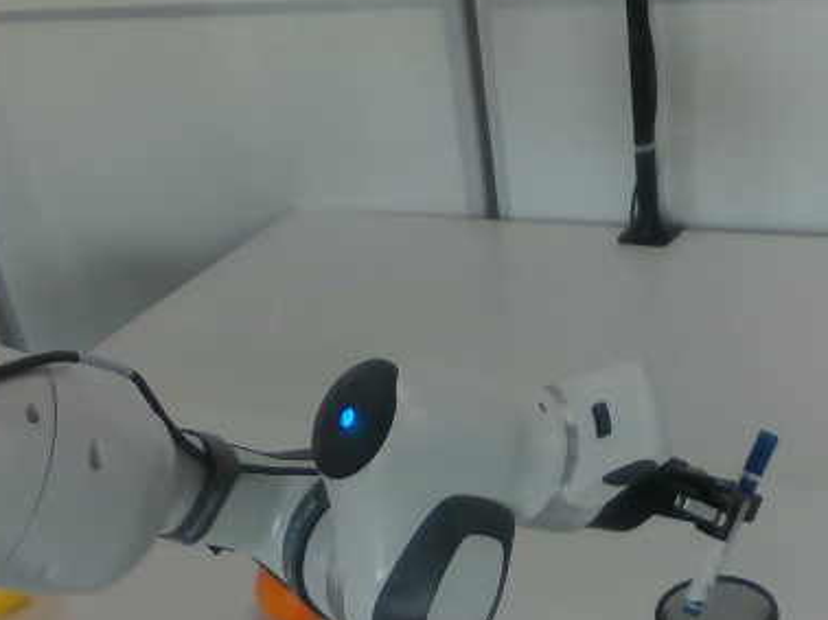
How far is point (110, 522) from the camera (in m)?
0.60
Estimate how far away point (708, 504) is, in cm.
86.3
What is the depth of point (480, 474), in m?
0.74
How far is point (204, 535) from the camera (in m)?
0.78
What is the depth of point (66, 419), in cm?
58.5
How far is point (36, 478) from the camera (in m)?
0.58
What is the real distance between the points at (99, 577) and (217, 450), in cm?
16.9
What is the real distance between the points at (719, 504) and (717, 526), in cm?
1.9
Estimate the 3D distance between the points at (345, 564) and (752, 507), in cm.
33.4
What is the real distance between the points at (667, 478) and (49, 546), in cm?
41.0
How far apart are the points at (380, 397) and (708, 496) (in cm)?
29.2
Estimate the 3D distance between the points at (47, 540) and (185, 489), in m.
0.17
